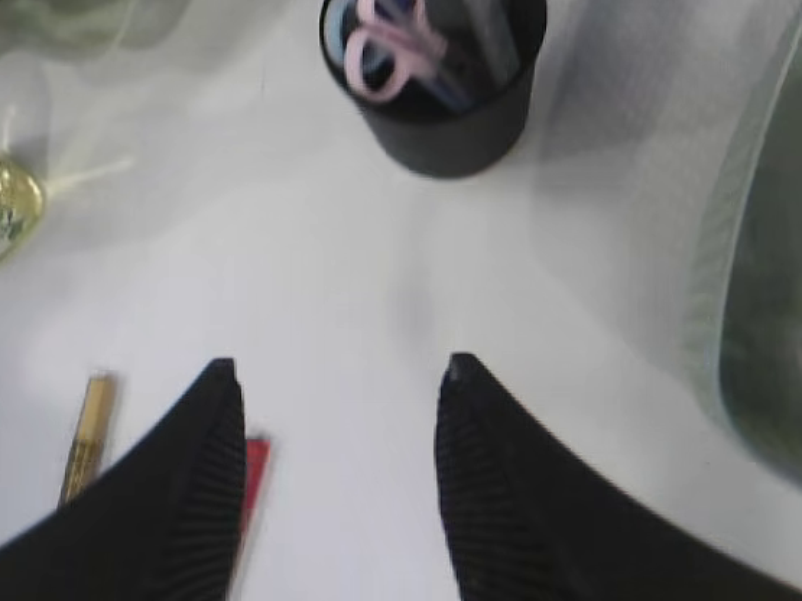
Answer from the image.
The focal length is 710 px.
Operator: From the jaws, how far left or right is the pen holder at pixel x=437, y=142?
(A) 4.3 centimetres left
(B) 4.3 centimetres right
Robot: (B) 4.3 centimetres right
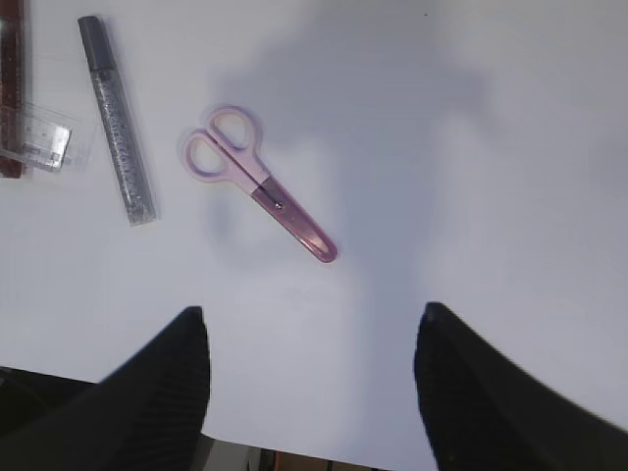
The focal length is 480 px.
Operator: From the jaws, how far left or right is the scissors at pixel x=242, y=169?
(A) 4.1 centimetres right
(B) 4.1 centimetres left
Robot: (B) 4.1 centimetres left
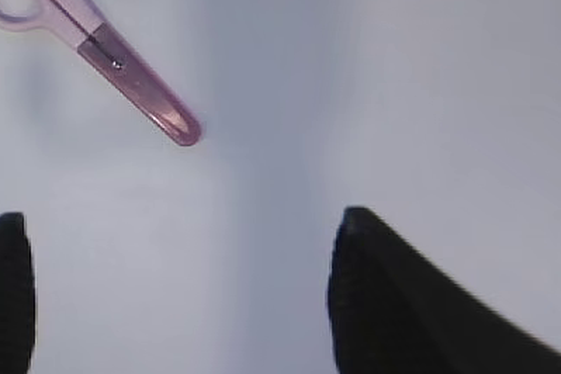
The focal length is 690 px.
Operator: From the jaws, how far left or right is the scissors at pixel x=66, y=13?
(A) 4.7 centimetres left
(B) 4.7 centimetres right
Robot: (A) 4.7 centimetres left
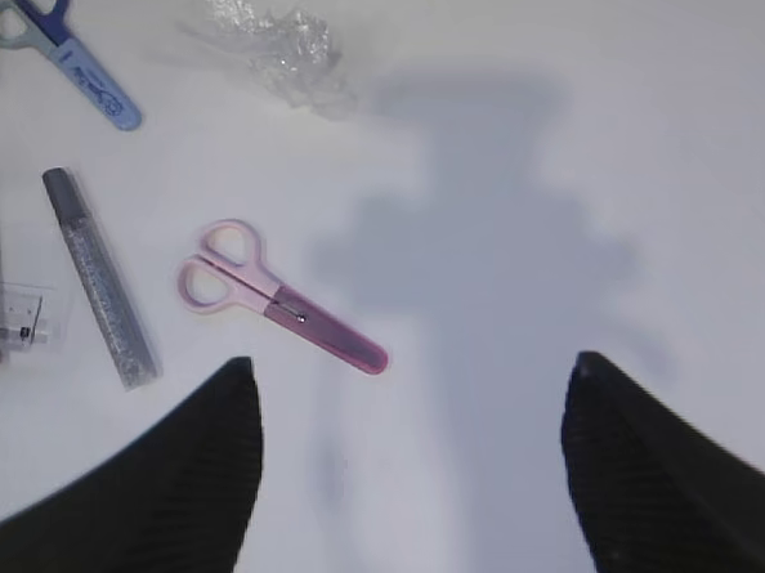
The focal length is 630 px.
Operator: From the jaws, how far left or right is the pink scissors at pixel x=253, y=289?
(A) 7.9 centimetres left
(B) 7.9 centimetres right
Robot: (A) 7.9 centimetres left
